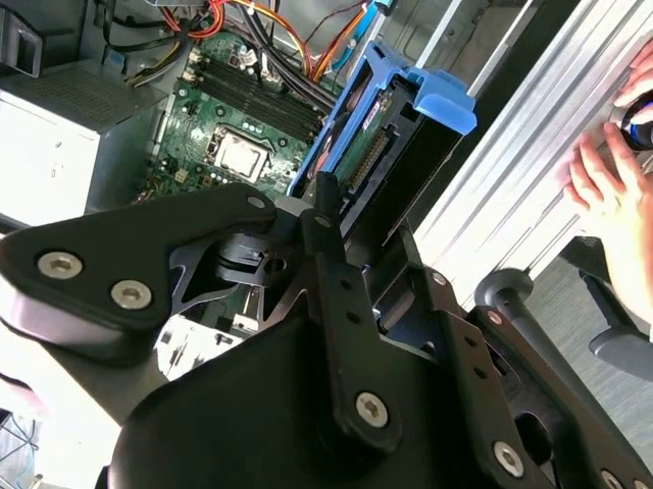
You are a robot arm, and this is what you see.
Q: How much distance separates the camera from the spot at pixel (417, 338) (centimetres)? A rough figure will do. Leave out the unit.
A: 11
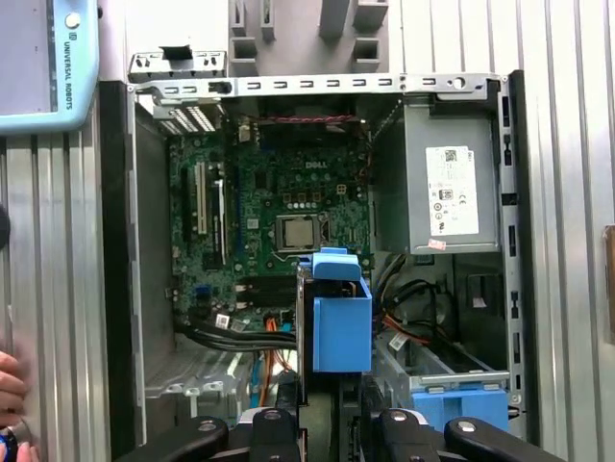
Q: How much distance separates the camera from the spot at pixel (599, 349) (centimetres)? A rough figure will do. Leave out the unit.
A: 50
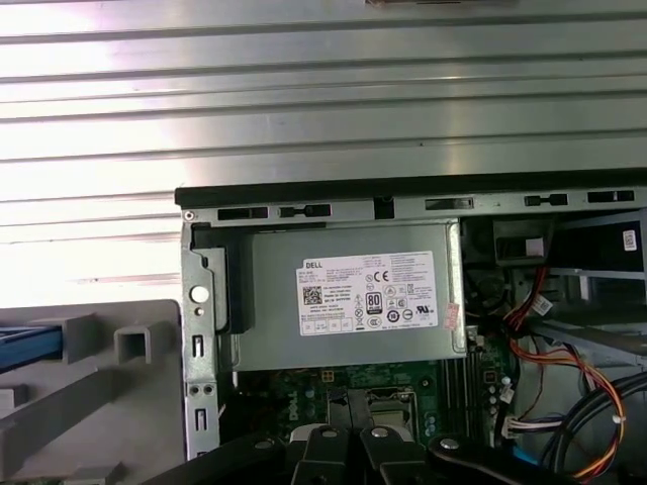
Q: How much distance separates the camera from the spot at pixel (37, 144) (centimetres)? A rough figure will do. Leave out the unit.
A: 38
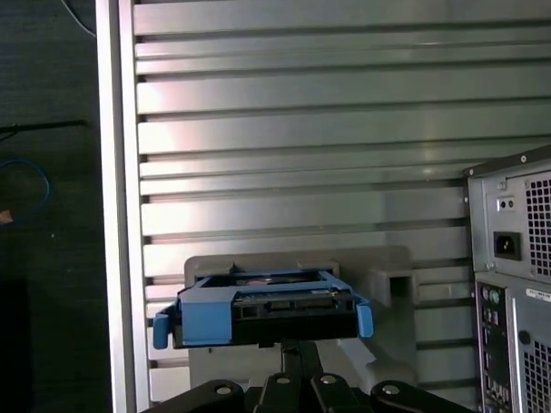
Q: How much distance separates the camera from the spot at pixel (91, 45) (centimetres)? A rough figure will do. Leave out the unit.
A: 119
